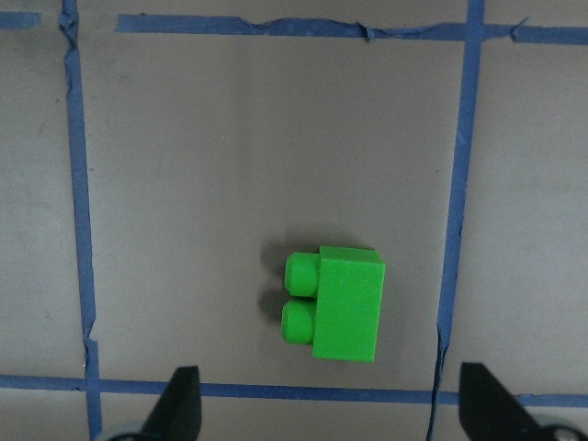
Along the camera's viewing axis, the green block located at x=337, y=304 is 25.0 cm out.
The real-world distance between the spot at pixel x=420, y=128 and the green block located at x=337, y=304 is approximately 11.8 cm.
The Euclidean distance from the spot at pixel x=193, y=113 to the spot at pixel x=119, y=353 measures 17.2 cm.
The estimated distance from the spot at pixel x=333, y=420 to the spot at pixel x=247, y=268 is 12.8 cm.
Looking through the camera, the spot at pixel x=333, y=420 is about 30.5 cm away.
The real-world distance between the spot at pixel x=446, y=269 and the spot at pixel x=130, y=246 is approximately 20.8 cm.
